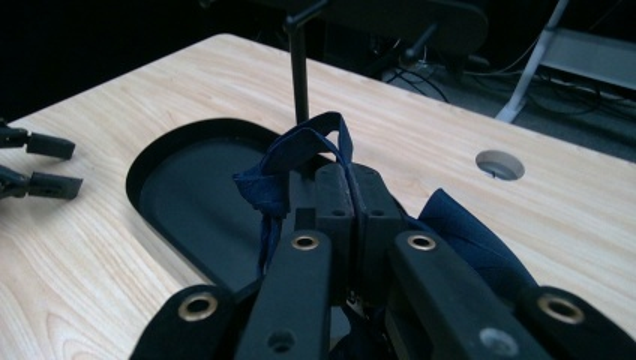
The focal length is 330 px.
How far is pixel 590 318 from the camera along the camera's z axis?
5.2cm

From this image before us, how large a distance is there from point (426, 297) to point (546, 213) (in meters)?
0.318

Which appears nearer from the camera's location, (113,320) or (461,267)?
(461,267)

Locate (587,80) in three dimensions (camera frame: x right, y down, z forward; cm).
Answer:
(136.4, -50.3, 163.5)

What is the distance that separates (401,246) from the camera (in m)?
0.069

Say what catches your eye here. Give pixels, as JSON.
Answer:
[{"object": "dark blue cloth", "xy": [467, 233]}]

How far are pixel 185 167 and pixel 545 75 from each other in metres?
2.001

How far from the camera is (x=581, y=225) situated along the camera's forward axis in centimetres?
29.5

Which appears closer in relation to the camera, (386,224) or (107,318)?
(386,224)

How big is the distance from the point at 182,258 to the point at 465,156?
30.7 cm

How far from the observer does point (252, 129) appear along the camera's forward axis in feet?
1.221

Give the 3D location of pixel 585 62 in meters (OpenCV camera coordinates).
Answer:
(1.051, -0.460, 1.268)

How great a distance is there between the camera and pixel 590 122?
57.78 inches

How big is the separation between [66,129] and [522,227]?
0.543 meters

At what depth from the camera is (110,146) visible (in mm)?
398

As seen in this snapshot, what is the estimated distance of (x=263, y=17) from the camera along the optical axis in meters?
1.387

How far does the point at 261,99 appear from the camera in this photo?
0.464 m

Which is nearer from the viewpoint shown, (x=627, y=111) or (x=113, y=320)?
(x=113, y=320)
